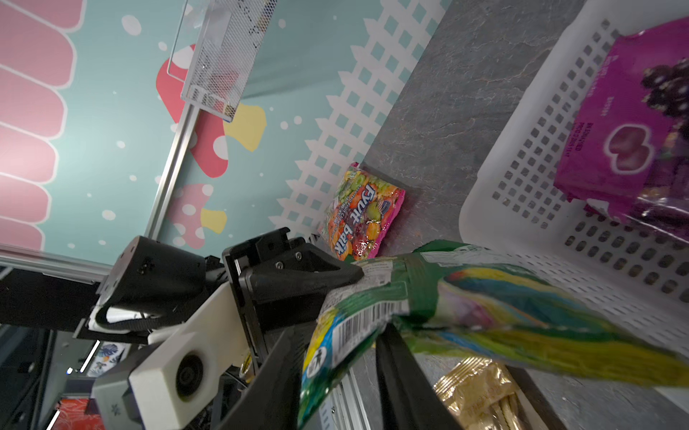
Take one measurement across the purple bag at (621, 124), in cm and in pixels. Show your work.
Physical span: about 14.5 cm
Edges: (621, 37), (621, 222)
Span in pixels = 222 - 37 = 185 px
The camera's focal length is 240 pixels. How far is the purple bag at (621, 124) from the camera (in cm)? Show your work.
Distance from the camera = focal length * physical span / span in pixels = 240 * 14.5 / 185 = 18.8 cm
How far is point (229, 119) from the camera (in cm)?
45.0
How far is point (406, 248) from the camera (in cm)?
43.5
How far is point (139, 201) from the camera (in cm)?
61.2
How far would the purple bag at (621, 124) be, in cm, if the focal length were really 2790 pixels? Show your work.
Distance from the camera = focal length * physical span / span in pixels = 2790 * 14.5 / 185 = 218.7 cm
